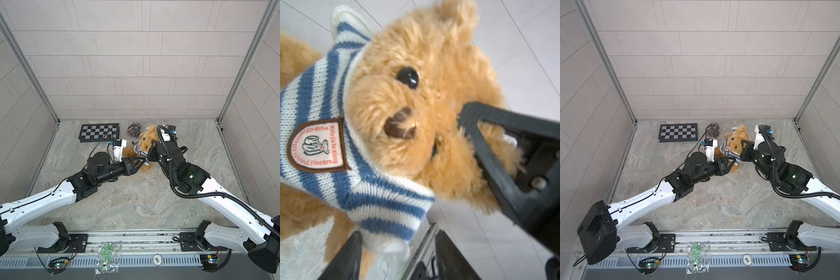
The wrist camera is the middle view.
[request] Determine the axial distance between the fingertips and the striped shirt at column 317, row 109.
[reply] 0.035 metres.
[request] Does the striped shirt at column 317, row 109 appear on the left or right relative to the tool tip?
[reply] Left.
